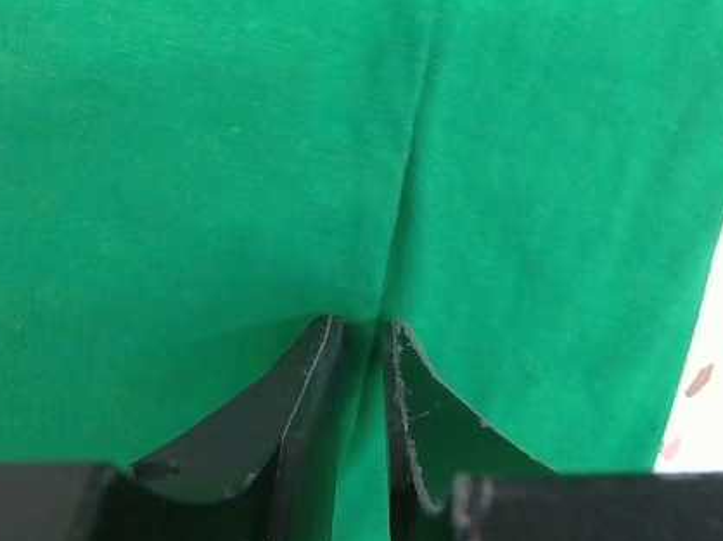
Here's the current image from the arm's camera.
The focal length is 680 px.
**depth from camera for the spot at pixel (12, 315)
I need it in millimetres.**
131 millimeters

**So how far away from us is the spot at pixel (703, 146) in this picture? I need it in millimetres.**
170 millimeters

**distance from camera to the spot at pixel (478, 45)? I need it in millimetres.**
144 millimeters

